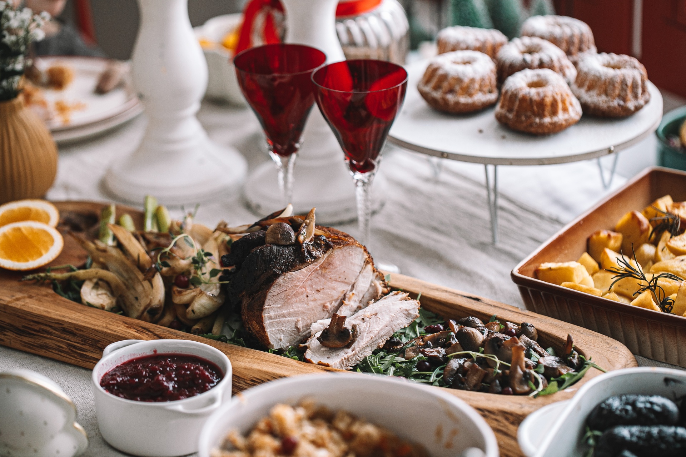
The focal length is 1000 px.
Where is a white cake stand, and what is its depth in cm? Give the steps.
Position in the image: (510, 142)
Edge pixels: (390, 134), (651, 132)
Size in the image = sqrt((651 - 390)**2 + (134 - 132)**2) = 261 px
True size ~ 28.8 cm
Distance = focal length * true size / size in the image = 1000 * 28.8 / 261 = 110.3 cm
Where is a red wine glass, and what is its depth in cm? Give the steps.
Position in the image: (361, 118)
Edge pixels: (359, 60), (364, 244)
Size in the image = sqrt((364 - 359)**2 + (244 - 60)**2) = 184 px
True size ~ 17.6 cm
Distance = focal length * true size / size in the image = 1000 * 17.6 / 184 = 95.7 cm
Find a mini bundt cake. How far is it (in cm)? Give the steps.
Position in the image: (537, 103)
Edge pixels: (500, 98), (580, 108)
Size in the image = sqrt((580 - 500)**2 + (108 - 98)**2) = 81 px
True size ~ 8.9 cm
Distance = focal length * true size / size in the image = 1000 * 8.9 / 81 = 109.9 cm
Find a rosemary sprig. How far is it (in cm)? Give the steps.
Position in the image: (644, 280)
Edge pixels: (617, 262), (674, 301)
Size in the image = sqrt((674 - 617)**2 + (301 - 262)**2) = 69 px
True size ~ 6.4 cm
Distance = focal length * true size / size in the image = 1000 * 6.4 / 69 = 92.8 cm
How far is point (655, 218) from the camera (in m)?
1.021
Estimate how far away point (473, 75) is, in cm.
115.7
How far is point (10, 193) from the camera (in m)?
1.204
